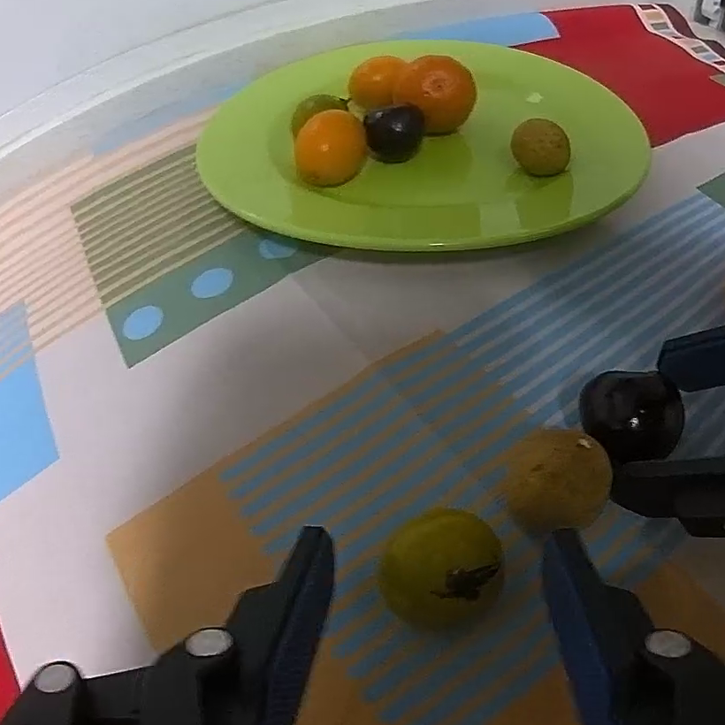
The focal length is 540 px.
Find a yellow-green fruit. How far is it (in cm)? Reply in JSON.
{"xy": [441, 567], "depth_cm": 11.1}
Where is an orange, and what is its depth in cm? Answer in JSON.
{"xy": [436, 84], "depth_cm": 22.3}
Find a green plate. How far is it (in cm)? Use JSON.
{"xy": [461, 195], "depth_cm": 21.7}
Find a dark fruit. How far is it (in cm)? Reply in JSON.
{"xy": [632, 415], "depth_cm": 13.6}
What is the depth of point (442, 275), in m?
0.195
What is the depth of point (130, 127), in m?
0.239
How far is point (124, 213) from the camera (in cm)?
22.0
